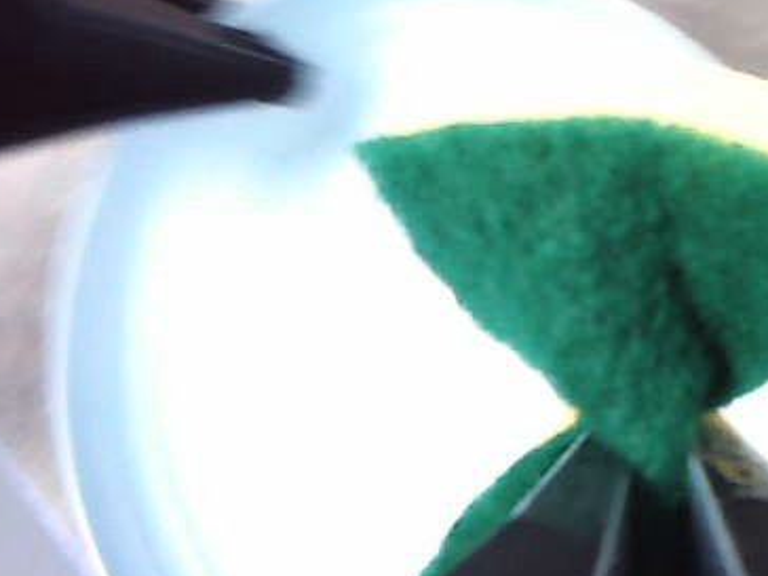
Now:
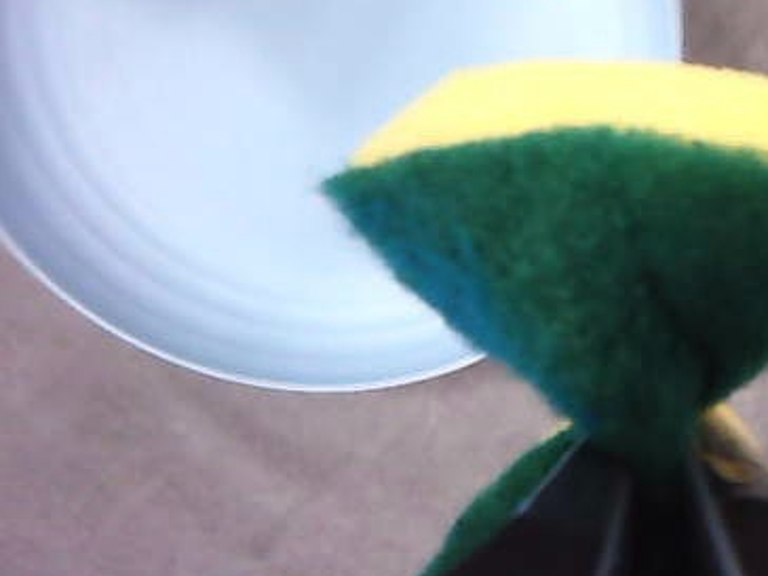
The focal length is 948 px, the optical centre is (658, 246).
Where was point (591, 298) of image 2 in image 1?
moved
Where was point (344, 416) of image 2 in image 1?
hidden
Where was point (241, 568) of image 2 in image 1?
out of view
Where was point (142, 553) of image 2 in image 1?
out of view
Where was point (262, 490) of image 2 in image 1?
out of view
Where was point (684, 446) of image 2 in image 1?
on the gripper
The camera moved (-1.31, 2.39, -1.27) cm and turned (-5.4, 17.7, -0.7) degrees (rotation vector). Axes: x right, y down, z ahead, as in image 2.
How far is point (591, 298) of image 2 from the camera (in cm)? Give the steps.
In image 1: it moved, so can't triangulate
Depth ≈ 10.9 cm
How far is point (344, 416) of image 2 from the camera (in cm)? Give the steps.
In image 1: hidden, so can't triangulate
Depth ≈ 33.6 cm
